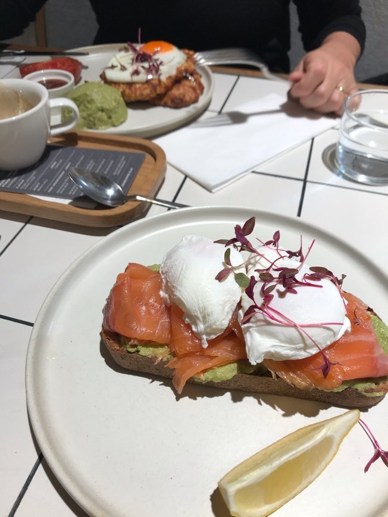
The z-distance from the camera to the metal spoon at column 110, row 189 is 49.7 centimeters.
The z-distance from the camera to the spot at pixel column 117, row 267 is 45.0 centimeters.
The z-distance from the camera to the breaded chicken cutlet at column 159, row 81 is 62.3 centimeters.
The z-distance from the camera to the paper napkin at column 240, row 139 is 59.8 centimeters.
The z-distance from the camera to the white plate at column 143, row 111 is 63.7 centimeters.
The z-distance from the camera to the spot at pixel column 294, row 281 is 36.4 centimeters.
